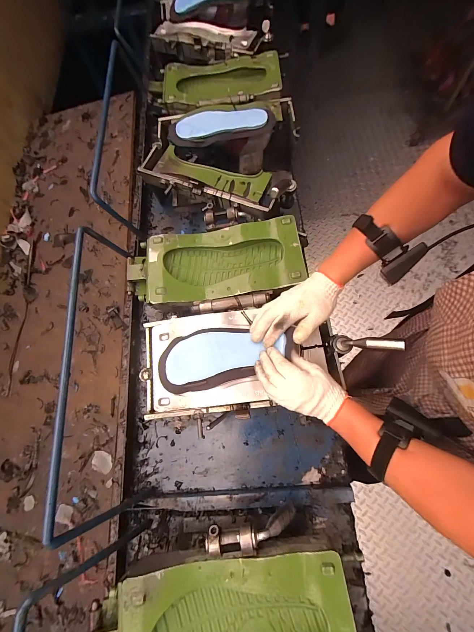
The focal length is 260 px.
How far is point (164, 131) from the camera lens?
0.75 meters

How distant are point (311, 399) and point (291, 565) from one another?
0.792 ft

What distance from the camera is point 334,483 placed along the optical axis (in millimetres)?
538

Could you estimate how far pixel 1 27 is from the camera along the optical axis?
40.06 inches

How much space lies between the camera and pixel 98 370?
71.4 cm

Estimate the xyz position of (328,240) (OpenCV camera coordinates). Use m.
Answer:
(0.528, -0.438, 1.493)

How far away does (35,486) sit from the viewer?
674 mm

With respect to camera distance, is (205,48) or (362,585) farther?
(205,48)

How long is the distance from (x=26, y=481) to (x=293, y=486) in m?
0.70

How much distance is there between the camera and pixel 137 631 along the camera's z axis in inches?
14.77

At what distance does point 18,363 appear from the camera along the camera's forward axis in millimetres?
773

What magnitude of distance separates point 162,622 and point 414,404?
1.684 feet

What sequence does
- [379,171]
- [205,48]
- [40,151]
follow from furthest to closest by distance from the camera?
[379,171] → [40,151] → [205,48]

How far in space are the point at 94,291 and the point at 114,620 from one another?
714 mm

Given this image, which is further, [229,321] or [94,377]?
[94,377]

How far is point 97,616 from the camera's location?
392 mm

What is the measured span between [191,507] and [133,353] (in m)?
0.37

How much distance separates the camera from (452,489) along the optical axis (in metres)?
0.28

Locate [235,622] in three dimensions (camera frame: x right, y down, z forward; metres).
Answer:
(-0.003, 0.469, 0.395)

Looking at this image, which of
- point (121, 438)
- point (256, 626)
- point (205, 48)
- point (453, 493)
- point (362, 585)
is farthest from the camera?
point (205, 48)

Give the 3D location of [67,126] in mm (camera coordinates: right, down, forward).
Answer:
(-681, -758, 1033)

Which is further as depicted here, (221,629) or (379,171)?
(379,171)

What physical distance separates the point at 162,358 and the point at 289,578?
391mm
